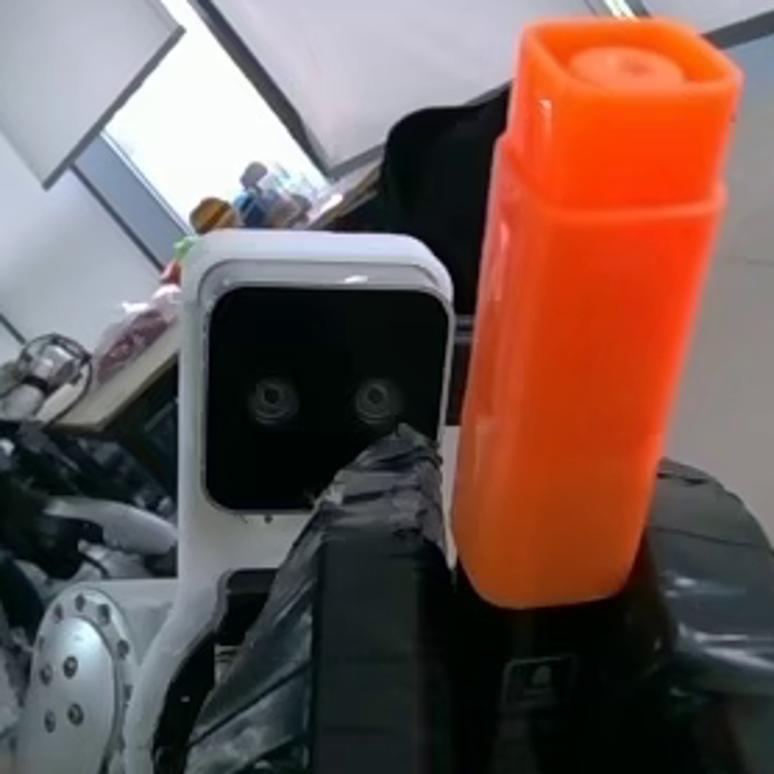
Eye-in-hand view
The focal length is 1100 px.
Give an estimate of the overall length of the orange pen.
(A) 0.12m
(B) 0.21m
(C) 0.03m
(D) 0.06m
(C)
